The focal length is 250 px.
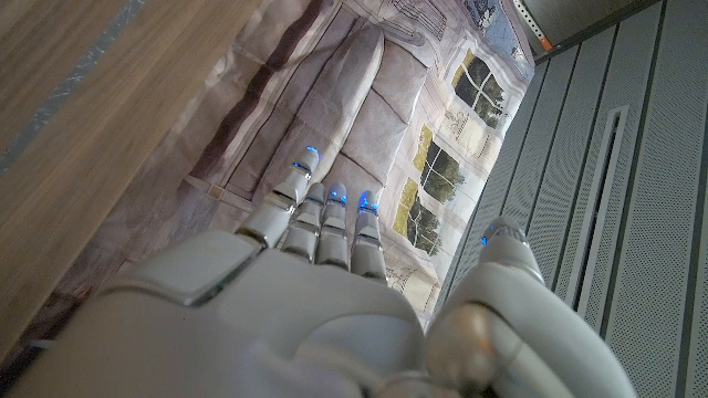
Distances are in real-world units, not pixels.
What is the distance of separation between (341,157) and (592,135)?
159.4 centimetres

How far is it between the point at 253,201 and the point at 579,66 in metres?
2.27

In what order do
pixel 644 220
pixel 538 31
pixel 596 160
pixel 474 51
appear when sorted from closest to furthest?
pixel 474 51
pixel 644 220
pixel 596 160
pixel 538 31

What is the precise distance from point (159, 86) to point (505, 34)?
3.705 feet

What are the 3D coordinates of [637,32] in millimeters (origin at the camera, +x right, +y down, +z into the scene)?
(1669, -968, 1482)

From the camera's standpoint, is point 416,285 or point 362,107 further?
point 416,285

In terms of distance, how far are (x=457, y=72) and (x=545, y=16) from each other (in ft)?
5.71

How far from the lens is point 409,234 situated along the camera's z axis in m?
0.70

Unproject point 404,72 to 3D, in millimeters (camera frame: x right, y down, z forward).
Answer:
(127, -347, 686)

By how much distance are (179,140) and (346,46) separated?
447 millimetres

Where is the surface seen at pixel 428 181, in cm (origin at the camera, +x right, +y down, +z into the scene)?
(23.0, -7.9, 80.9)

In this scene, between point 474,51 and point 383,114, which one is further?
point 474,51

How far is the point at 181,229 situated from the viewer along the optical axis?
50.6 cm

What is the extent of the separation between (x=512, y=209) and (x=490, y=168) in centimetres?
85.9

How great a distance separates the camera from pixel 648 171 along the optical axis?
1.10m

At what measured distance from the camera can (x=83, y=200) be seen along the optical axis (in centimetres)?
36.9

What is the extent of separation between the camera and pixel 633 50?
4.750 feet

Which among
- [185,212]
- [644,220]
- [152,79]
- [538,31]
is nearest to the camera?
[152,79]

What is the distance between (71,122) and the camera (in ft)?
0.91

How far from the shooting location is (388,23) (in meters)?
0.72

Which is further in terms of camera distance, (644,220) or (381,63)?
(644,220)

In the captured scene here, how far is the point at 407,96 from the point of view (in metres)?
0.69

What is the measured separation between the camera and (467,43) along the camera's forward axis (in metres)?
0.86
